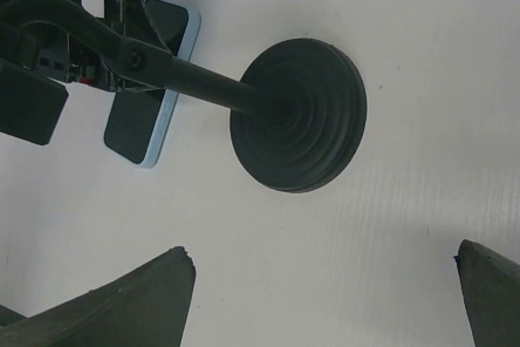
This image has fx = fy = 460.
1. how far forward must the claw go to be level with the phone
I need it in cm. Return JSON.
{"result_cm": 24.0}
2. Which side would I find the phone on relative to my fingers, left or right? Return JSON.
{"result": "left"}
